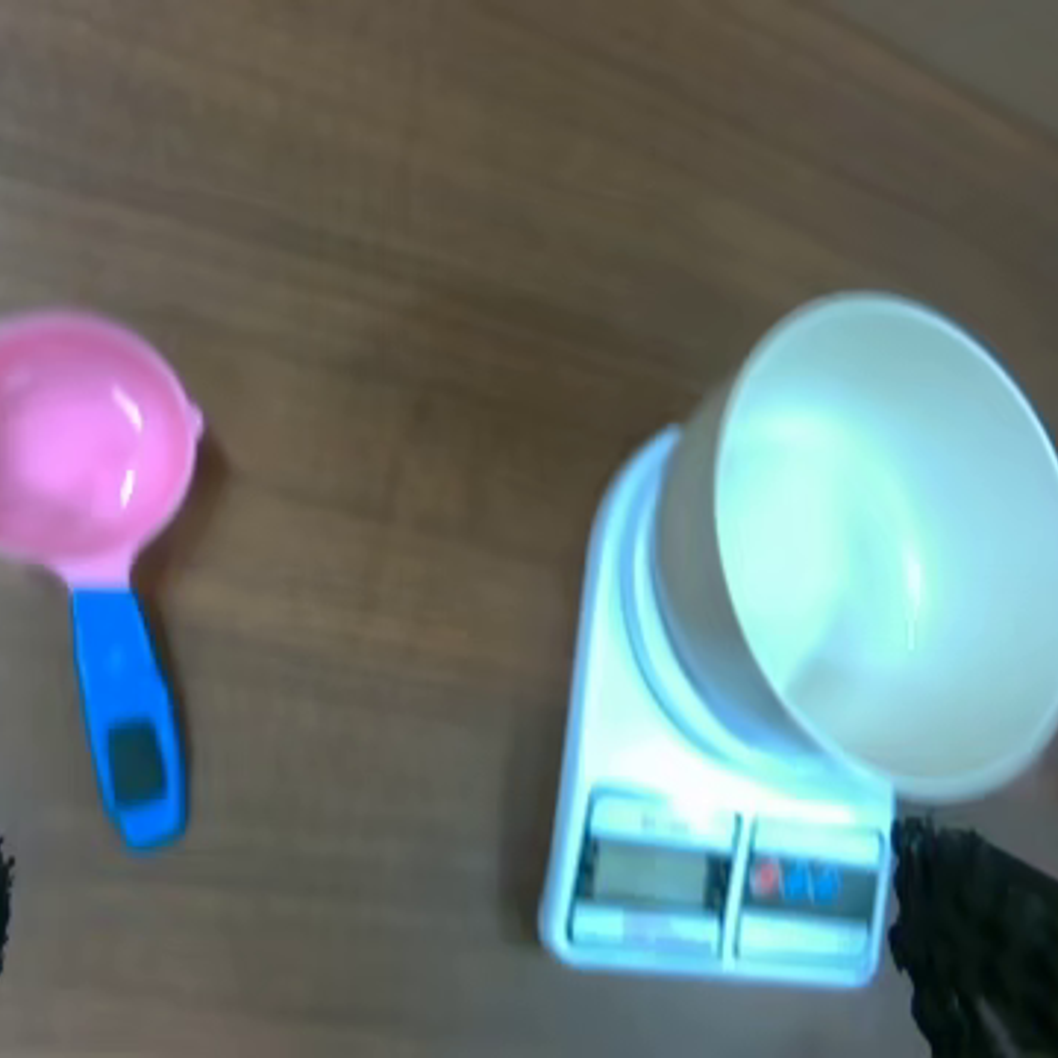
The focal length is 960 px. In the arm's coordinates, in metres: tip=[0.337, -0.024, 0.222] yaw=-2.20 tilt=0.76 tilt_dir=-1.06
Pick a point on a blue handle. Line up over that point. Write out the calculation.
Blue handle: pixel (124, 706)
Spot straight below the gripper: (191, 781)
Gap right in the image ~ -0.023 m
Gap up in the image ~ 0.023 m
Image right, in the arm's axes = (cos(yaw), sin(yaw)) = (cos(-2.20), sin(-2.20)) = (-0.589, -0.808)
Image up, in the arm's axes = (-sin(yaw), cos(yaw)) = (0.808, -0.589)
Move = gap right * image right + gap up * image up = -0.023 * (-0.589, -0.808) + 0.023 * (0.808, -0.589) = (0.032, 0.005) m
New position = tip + move = (0.337, -0.024) + (0.032, 0.005) = (0.369, -0.019) m
Distance to move = sqrt(0.032**2 + 0.005**2) = 0.032 m
Lined up before the move (within 0.02 m)? 0.032 >= 0.02, so no
